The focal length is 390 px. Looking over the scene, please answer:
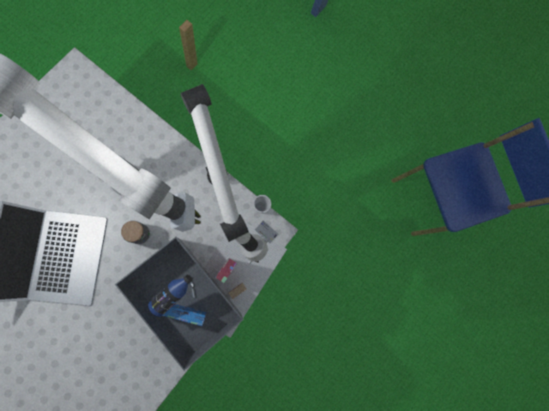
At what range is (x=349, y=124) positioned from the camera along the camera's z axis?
2685mm

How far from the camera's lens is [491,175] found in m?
2.256

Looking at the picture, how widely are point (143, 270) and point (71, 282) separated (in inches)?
10.35

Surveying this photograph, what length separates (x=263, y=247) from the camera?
49.59 inches

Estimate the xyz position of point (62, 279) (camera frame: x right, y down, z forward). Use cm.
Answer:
(-79.7, 27.9, 147.1)

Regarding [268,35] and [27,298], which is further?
[268,35]

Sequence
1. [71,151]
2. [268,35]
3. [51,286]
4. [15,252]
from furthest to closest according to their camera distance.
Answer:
[268,35], [51,286], [15,252], [71,151]

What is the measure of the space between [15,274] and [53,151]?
490 millimetres

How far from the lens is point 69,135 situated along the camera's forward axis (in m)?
0.909

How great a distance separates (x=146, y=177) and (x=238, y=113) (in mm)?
1671

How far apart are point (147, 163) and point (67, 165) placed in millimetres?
308

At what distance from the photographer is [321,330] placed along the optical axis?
2458mm

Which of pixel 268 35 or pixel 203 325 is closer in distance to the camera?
pixel 203 325

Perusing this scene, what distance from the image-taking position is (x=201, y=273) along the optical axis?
1.547 m

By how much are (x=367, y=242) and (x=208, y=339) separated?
1403 mm

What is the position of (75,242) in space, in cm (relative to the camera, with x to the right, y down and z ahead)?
(-76.2, 14.3, 149.6)

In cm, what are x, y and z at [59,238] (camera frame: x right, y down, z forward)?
(-81.8, 12.6, 149.1)

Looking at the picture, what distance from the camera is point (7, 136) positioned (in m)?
1.533

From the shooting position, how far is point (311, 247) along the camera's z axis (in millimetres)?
2528

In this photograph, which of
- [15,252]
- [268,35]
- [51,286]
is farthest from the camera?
[268,35]

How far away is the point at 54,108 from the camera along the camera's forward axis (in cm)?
89.8

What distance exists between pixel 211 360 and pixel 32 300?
1192mm
